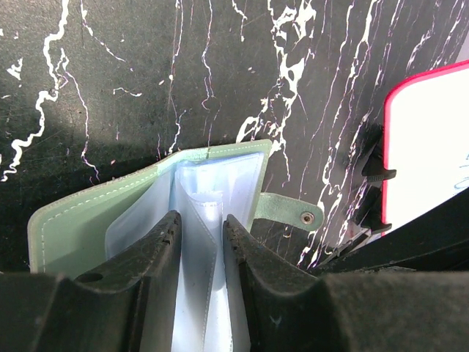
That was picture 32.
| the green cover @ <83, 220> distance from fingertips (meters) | 0.053 |
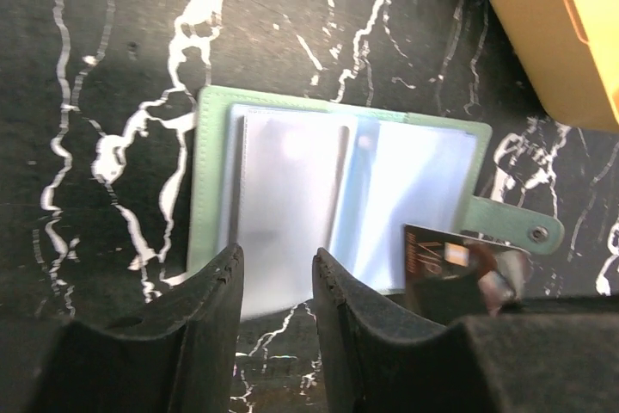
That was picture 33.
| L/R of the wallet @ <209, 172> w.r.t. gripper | left |
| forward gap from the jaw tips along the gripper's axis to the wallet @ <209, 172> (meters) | 0.037 |
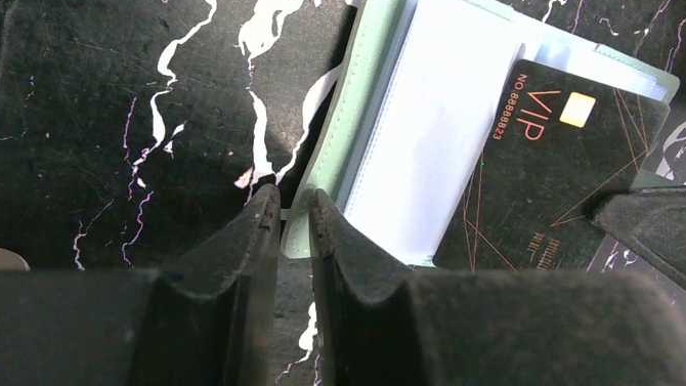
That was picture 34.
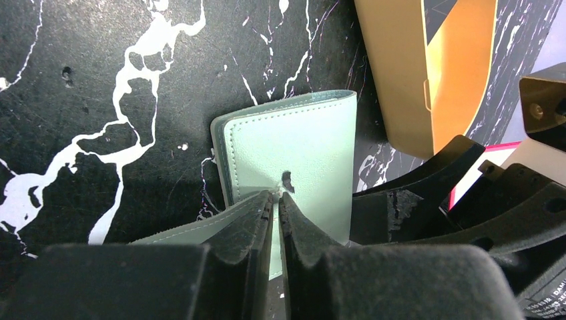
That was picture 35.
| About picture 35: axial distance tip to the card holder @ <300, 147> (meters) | 0.018 |
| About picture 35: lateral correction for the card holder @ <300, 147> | right |
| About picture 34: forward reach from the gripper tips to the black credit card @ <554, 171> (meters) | 0.011 |
